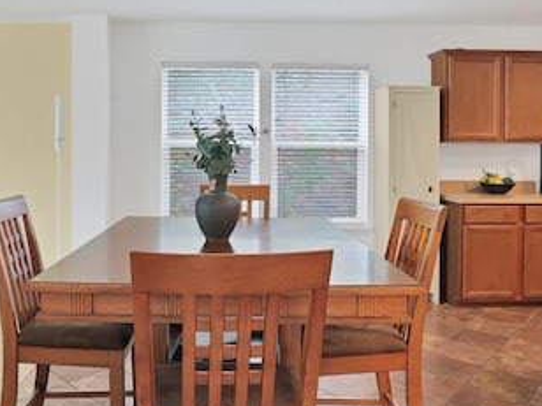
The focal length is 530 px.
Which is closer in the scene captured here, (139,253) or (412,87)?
(139,253)

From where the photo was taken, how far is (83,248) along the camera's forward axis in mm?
2005

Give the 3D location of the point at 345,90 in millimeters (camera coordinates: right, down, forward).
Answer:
(660, -1030, 4779)

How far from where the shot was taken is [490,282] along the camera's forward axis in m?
4.42

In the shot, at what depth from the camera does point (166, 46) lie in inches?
178

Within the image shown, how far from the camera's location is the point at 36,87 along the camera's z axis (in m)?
4.40

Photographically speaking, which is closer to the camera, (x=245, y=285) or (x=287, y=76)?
(x=245, y=285)

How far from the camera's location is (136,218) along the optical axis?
2886 mm

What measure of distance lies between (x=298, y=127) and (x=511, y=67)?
6.00ft

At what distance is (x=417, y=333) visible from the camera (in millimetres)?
1935

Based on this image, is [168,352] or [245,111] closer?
[168,352]

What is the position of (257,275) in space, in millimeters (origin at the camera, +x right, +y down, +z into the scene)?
(-34, 156, 1187)

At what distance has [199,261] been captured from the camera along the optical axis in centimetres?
115

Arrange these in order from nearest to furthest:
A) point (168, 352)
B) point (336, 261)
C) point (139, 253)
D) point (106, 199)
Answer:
point (139, 253)
point (336, 261)
point (168, 352)
point (106, 199)

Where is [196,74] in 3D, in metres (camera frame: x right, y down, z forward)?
(-0.68, -1.15, 4.58)

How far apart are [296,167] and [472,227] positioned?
1508 millimetres

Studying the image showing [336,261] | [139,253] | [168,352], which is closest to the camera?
[139,253]

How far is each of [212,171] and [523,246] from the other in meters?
3.23

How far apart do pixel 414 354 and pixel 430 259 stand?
34cm

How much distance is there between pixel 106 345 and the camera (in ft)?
6.09

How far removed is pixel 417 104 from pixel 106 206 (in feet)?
8.93

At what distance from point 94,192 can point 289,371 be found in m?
3.03

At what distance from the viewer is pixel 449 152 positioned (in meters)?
4.91
